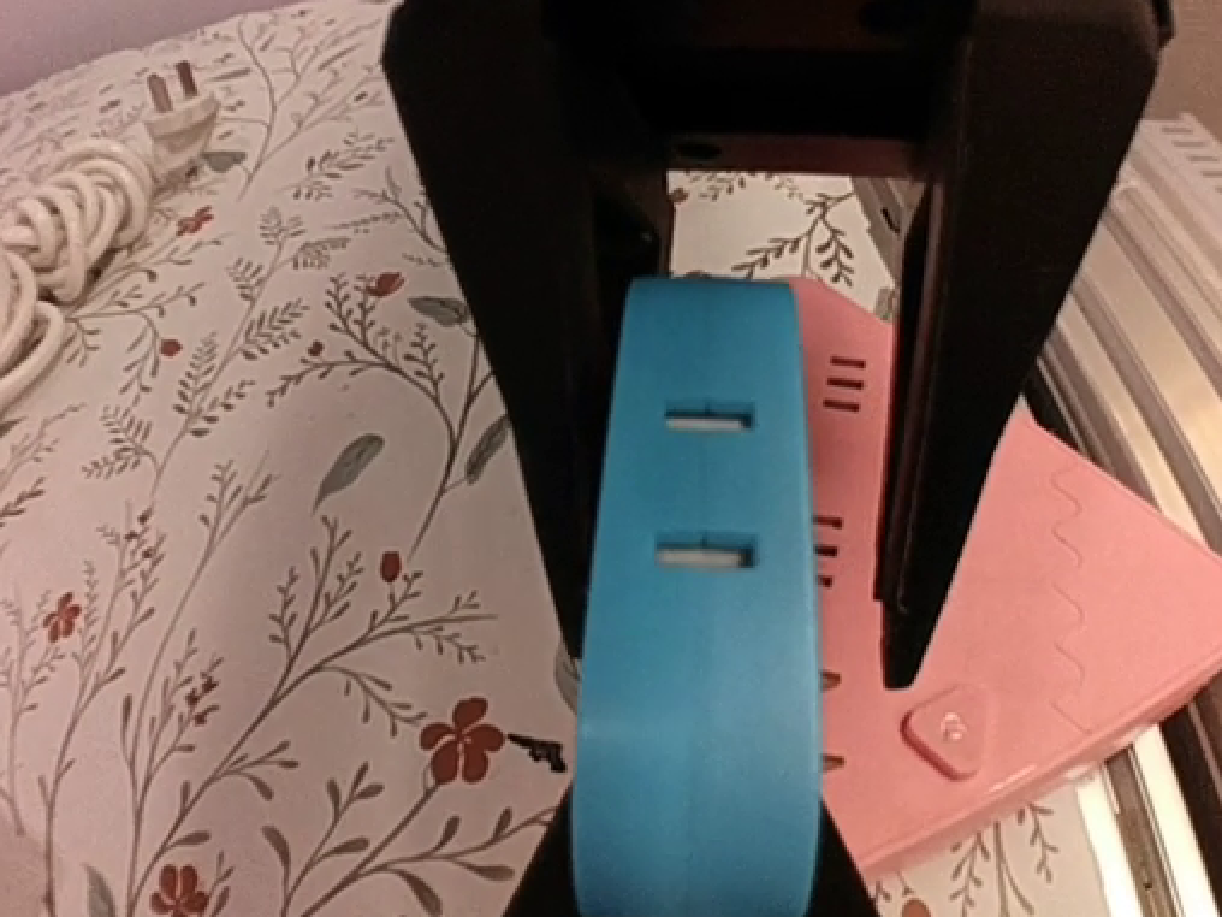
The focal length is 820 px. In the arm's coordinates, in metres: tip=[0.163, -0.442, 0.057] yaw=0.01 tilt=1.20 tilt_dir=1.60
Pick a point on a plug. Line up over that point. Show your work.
Plug: pixel (181, 126)
Spot straight below the gripper: (687, 798)
Offset right in the image ~ -0.218 m
Offset up in the image ~ 0.255 m
Image right, in the arm's axes = (cos(yaw), sin(yaw)) = (cos(0.01), sin(0.01)) = (1.000, 0.010)
Image up, in the arm's axes = (-sin(yaw), cos(yaw)) = (-0.010, 1.000)
Move = offset right * image right + offset up * image up = -0.218 * (1.000, 0.010) + 0.255 * (-0.010, 1.000) = (-0.221, 0.253) m
Target = tip + move = (0.163, -0.442) + (-0.221, 0.253) = (-0.058, -0.189) m
Distance to move = sqrt((-0.221)**2 + 0.253**2) = 0.336 m
Lined up before moving (within 0.02 m)? 0.336 >= 0.02, so no
